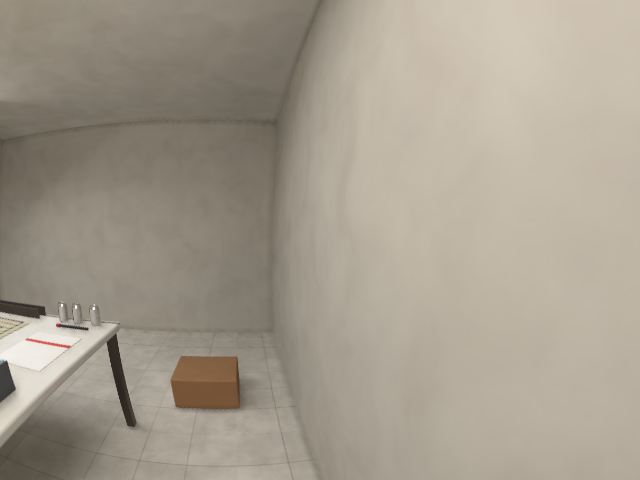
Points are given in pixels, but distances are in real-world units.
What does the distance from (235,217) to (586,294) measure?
347.9 cm

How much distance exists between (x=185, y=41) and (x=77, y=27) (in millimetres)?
844

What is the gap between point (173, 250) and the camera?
3.236 m

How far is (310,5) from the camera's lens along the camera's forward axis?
134.4cm

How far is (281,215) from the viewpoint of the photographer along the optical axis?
104.88 inches

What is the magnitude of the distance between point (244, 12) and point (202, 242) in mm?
2612

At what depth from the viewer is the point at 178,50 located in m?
1.699

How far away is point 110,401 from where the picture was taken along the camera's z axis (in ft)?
5.188

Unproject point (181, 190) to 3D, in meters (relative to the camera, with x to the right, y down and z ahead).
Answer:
(-1.690, -0.604, 3.228)

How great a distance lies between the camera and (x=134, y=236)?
309.5 cm

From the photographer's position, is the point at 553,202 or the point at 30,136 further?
the point at 30,136

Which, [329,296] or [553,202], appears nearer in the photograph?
[553,202]

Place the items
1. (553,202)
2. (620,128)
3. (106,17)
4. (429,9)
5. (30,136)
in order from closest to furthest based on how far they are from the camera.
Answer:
(620,128)
(553,202)
(429,9)
(106,17)
(30,136)

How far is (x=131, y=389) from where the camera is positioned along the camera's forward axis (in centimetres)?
182.4

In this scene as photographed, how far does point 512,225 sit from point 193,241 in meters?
3.473

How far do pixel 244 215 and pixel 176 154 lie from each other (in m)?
1.175

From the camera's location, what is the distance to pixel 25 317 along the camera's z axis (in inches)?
45.12

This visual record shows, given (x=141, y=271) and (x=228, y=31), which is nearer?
(x=228, y=31)

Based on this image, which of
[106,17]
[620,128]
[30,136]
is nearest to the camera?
[620,128]

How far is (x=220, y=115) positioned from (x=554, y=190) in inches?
140.43

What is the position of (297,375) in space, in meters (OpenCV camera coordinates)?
(-0.154, 0.930, 1.838)

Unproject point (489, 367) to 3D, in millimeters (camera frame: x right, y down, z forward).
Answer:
(244, 184, 340)

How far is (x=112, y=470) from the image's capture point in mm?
947
